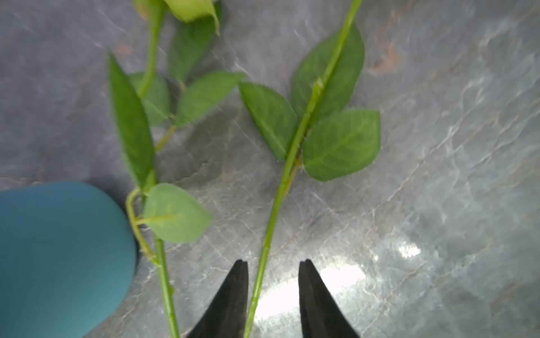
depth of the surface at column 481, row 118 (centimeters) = 11.0
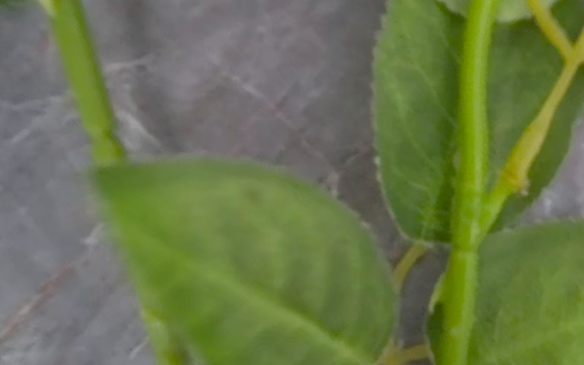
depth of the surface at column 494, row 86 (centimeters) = 7.8
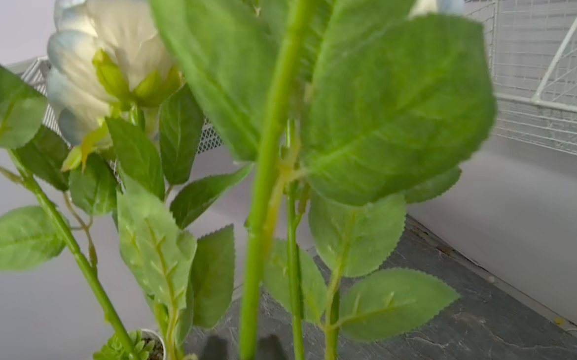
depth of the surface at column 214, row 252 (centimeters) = 16.1
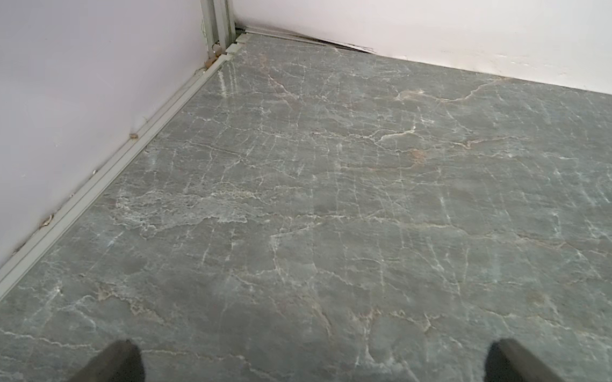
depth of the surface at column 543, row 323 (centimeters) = 21.2
